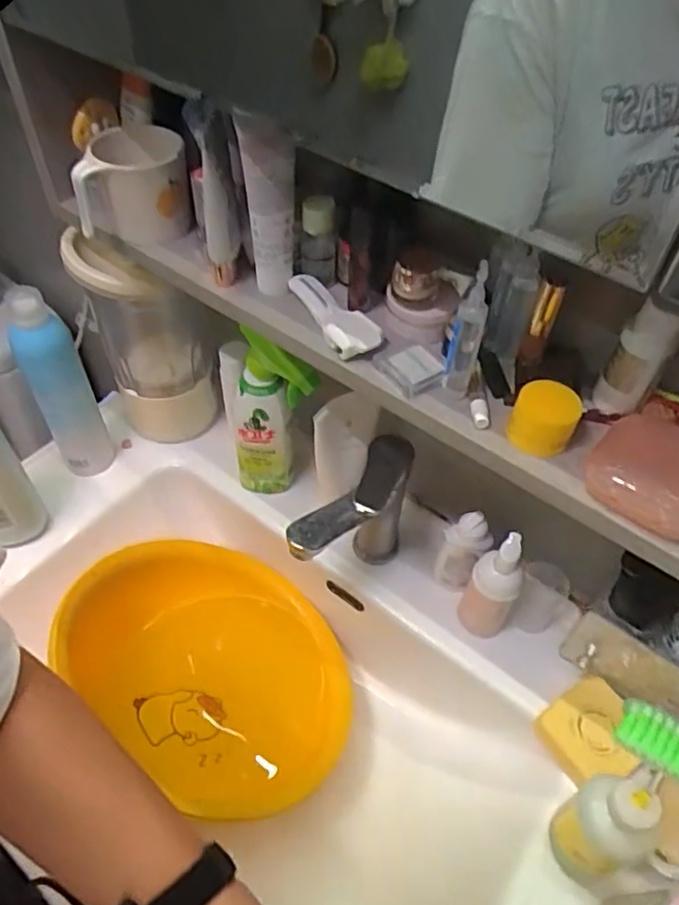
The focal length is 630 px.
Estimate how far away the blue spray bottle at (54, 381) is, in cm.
67.7
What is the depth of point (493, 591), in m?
0.590
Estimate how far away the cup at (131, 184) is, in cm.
53.0
